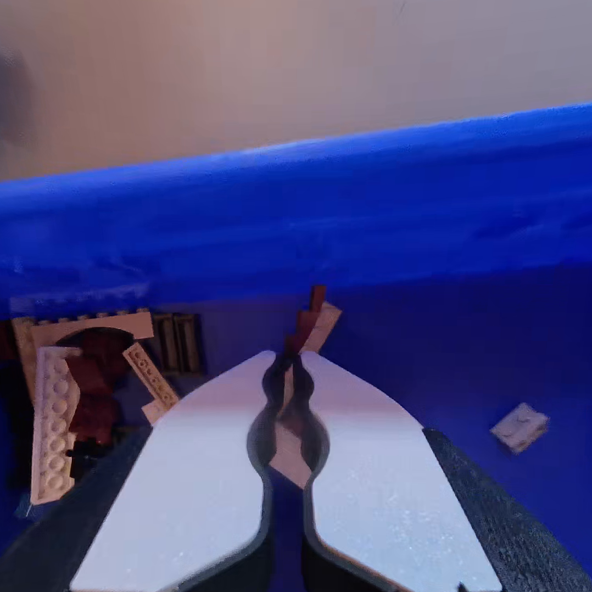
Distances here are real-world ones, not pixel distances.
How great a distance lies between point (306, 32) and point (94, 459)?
17.8cm

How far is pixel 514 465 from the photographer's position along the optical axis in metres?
0.166

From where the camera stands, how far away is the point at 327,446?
8.7 cm

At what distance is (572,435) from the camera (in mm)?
166

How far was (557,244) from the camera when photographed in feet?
0.441

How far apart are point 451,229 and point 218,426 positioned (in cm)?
7.2

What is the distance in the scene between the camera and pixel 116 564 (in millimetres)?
60

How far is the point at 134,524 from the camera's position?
67mm

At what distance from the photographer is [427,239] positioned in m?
0.118

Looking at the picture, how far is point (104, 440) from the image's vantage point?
16.7cm

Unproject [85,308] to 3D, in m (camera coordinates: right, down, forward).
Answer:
(-0.078, 0.007, 0.165)

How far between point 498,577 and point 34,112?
210 mm

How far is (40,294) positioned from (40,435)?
6.4 centimetres

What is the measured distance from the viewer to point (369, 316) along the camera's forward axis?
173 millimetres

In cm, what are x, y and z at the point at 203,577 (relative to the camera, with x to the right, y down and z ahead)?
(-1.4, 4.2, 5.8)

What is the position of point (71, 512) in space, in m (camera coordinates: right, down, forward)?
(-0.038, 0.037, 0.069)
